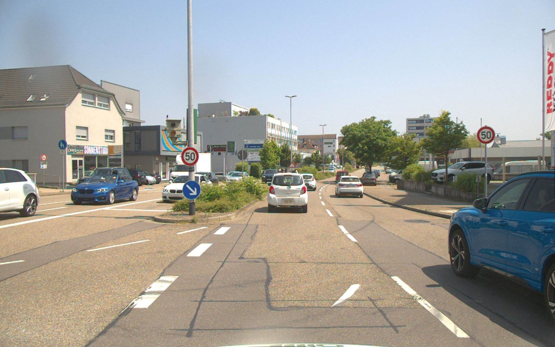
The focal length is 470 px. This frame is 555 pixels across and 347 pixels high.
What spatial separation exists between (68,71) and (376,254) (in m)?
49.7

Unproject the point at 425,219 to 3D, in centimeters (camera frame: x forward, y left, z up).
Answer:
(1627, -502, -163)

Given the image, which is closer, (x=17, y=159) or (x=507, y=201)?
(x=507, y=201)

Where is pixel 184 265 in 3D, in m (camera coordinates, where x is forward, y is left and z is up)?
(7.81, 1.63, -1.51)

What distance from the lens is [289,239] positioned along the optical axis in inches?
443

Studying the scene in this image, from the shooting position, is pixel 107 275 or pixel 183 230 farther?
pixel 183 230

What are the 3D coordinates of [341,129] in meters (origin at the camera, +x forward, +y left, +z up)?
(72.40, -9.20, 6.16)

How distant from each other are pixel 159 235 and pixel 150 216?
5.26 metres

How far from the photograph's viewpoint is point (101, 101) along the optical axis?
5176 cm

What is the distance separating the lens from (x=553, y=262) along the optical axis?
16.3 feet

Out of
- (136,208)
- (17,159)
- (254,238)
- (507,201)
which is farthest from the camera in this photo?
(17,159)

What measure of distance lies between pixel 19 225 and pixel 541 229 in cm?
1307

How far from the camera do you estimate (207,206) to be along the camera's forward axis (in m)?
17.1

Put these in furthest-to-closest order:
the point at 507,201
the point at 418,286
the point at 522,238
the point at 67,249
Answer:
the point at 67,249
the point at 418,286
the point at 507,201
the point at 522,238

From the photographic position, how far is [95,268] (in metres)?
7.51

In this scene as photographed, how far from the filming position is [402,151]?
46.0m

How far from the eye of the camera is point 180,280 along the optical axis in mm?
6786

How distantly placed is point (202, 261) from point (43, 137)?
1758 inches

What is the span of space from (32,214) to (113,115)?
40248 millimetres

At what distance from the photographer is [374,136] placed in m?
62.1

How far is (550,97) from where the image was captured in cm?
1947

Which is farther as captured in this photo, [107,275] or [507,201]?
[107,275]

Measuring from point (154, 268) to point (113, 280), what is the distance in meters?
0.94
